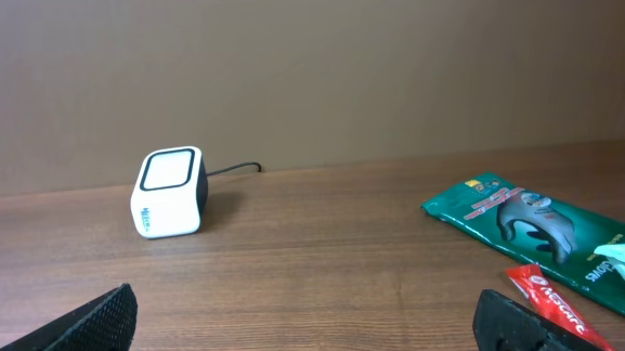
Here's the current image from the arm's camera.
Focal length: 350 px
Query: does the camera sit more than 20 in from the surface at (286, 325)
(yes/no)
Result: No
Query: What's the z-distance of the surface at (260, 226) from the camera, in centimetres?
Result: 47.9 cm
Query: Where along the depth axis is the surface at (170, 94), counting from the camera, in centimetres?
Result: 58.8 cm
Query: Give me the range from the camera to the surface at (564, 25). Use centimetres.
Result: 53.6 cm
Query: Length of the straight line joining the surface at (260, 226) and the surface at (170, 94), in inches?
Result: 11.3 in
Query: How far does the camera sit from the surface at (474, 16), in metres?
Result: 0.533 m
